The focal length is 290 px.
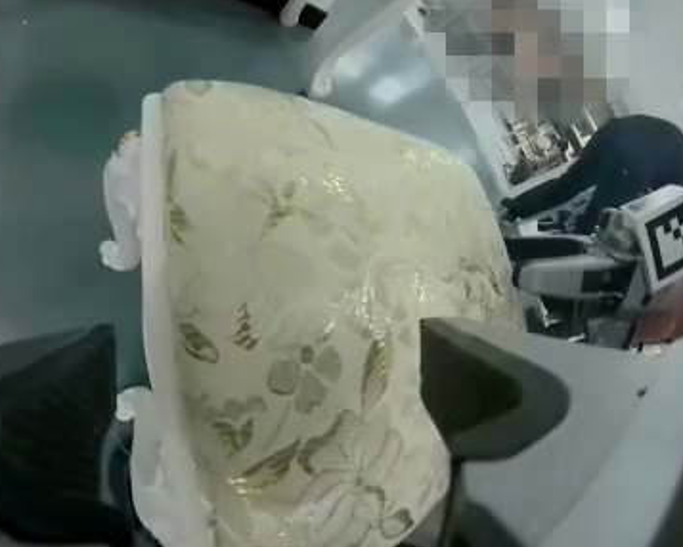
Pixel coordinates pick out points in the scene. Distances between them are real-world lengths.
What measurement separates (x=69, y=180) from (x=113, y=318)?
244 mm

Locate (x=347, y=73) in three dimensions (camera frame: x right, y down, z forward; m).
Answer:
(0.055, -0.791, 0.988)

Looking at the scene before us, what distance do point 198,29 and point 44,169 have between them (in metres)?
0.599

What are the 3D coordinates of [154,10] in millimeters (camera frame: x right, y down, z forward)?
(-486, -691, 453)

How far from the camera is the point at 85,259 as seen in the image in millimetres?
340

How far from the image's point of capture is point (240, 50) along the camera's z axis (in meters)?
0.647

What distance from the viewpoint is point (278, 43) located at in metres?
0.773

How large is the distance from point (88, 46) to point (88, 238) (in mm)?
456

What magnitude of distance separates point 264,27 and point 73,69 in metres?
0.694

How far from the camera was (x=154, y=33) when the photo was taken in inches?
17.87

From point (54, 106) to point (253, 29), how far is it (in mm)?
707

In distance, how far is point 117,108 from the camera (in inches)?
15.47

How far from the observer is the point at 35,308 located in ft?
0.919

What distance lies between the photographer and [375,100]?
107.4 centimetres

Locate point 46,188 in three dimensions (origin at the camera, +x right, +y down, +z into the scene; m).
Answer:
(-0.463, -0.106, 0.299)

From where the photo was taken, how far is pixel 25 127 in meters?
0.266

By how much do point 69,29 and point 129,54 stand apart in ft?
0.530

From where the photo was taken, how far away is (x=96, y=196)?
35.9 cm
